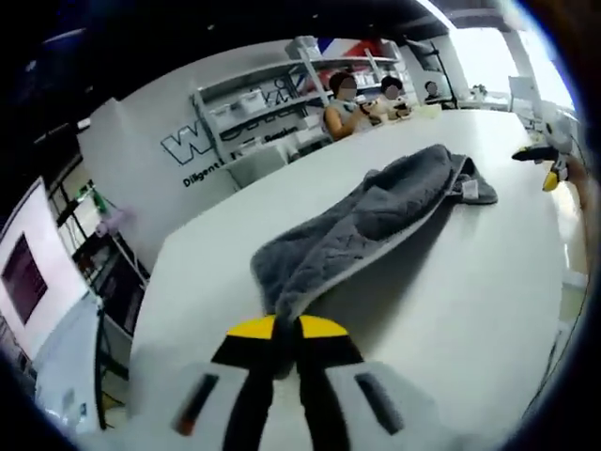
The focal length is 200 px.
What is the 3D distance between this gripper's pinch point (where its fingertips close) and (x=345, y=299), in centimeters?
11.9

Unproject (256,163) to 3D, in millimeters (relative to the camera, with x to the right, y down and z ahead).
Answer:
(-247, -416, 1264)

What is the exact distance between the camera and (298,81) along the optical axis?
2601mm

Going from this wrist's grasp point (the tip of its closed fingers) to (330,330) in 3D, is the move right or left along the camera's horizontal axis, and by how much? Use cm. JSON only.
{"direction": "right", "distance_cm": 2.1}

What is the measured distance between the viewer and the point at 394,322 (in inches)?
6.44

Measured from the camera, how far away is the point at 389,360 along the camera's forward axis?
13.3 centimetres

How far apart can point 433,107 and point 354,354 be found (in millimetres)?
1680

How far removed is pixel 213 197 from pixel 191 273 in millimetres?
2282

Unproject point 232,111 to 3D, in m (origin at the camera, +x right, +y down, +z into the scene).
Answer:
(-0.678, -1.257, 1.849)

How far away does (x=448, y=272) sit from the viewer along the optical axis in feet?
0.571

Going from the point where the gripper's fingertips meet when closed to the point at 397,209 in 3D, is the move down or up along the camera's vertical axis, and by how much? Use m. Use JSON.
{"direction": "up", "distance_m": 0.067}

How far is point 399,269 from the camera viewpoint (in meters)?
0.217

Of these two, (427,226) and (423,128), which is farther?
(423,128)

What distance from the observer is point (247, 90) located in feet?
7.588

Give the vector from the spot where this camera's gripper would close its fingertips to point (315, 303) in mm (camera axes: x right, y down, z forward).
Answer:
(30, 46, 104)

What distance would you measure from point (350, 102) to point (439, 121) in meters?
0.875

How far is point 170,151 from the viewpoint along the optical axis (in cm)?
205.7

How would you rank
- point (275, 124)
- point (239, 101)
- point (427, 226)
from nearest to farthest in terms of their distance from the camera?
point (427, 226) < point (239, 101) < point (275, 124)

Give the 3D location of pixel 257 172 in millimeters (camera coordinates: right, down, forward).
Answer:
(-250, -365, 1323)

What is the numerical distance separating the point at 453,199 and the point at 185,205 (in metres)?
2.677

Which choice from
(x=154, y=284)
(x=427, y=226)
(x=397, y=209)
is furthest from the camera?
(x=154, y=284)

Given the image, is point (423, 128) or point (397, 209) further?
point (423, 128)

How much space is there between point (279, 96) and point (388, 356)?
3238mm

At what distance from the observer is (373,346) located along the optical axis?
0.503ft

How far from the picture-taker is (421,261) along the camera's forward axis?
0.209 metres

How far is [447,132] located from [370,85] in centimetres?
300.7
